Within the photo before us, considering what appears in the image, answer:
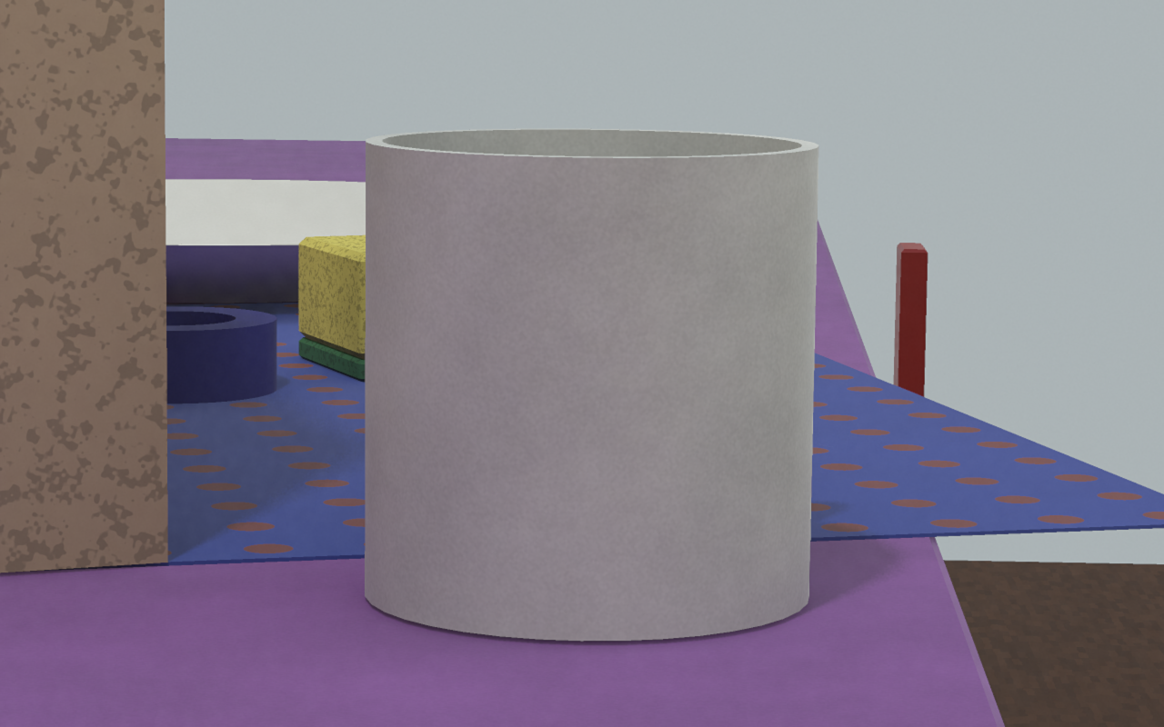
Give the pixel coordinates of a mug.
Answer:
(589, 380)

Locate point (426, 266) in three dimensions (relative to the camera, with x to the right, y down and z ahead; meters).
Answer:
(-0.027, -0.017, 0.544)

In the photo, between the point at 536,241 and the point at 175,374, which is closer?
the point at 536,241

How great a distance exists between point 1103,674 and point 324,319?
380.1 cm

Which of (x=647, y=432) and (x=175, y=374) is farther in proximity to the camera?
(x=175, y=374)

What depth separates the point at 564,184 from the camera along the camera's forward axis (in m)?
0.531

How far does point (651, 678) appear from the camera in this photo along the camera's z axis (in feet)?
1.700

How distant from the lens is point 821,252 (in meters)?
1.236

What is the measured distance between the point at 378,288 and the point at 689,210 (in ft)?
0.199

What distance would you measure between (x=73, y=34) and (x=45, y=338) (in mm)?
57

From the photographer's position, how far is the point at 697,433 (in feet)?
1.776

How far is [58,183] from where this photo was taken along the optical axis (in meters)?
0.588

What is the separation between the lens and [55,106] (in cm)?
58.6

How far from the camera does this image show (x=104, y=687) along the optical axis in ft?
1.665

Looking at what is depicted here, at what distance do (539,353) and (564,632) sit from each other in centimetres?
4.8

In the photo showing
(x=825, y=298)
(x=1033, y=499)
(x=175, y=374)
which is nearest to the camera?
(x=1033, y=499)

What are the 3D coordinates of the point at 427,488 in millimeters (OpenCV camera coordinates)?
(-27, 22, 549)

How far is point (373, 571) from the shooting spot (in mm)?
568
